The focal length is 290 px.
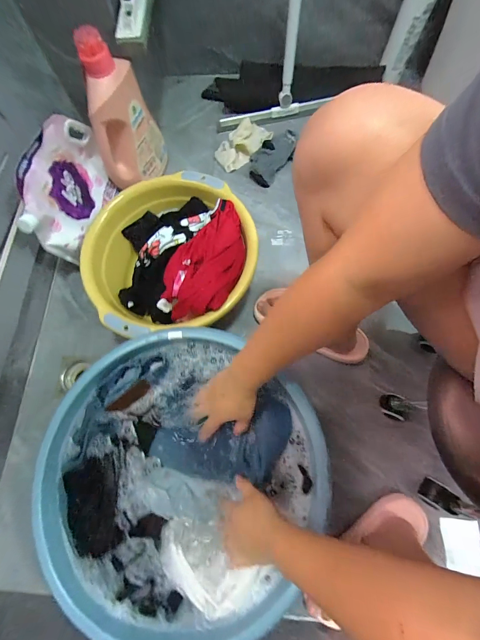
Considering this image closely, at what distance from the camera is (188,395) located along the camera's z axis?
52.2cm

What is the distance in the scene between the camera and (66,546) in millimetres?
457

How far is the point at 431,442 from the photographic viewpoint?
58.7cm

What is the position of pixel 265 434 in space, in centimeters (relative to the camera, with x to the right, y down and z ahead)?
(4.3, 19.2, 48.7)

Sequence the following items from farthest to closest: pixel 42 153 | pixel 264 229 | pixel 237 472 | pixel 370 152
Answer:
pixel 264 229 → pixel 42 153 → pixel 237 472 → pixel 370 152

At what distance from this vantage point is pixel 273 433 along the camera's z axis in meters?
0.488

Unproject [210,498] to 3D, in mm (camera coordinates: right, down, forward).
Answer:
(-48, 292, 477)

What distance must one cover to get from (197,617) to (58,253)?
741 millimetres

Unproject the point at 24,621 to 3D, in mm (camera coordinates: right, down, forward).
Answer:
(-369, 516, 498)

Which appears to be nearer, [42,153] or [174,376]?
[174,376]

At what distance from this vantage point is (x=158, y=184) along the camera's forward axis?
680mm

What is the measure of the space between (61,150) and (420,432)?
997 millimetres

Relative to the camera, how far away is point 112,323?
0.577 metres

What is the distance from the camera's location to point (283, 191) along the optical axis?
809 mm

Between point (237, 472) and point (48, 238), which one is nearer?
point (237, 472)

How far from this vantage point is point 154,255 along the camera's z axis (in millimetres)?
666

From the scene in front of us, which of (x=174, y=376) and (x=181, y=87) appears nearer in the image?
(x=174, y=376)

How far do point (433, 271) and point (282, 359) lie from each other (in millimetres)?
189

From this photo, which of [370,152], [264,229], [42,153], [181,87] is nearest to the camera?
[370,152]

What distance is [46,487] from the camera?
486mm

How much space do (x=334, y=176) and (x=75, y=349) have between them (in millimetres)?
697

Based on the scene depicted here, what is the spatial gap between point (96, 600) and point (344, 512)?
43.7 centimetres

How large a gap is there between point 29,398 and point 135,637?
1.737 ft
